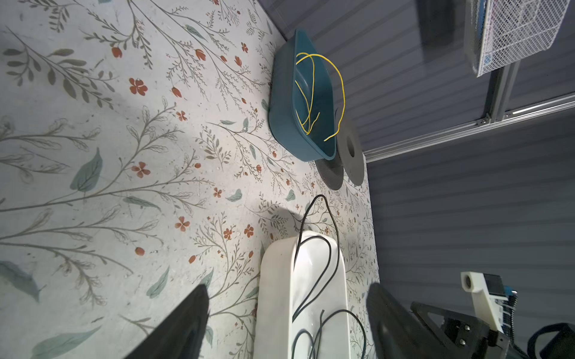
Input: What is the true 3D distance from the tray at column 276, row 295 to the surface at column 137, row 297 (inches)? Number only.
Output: 5.5
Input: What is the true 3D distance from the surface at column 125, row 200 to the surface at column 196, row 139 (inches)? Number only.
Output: 3.8
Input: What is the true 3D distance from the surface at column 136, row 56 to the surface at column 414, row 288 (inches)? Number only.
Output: 36.2
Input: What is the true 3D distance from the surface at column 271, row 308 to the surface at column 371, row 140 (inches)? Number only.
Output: 32.4
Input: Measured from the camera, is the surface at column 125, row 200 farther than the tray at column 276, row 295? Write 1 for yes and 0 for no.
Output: 0
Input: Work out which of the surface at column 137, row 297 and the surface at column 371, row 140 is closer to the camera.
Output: surface at column 137, row 297
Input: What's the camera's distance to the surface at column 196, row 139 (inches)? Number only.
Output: 9.5
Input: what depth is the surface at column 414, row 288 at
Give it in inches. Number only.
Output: 28.0
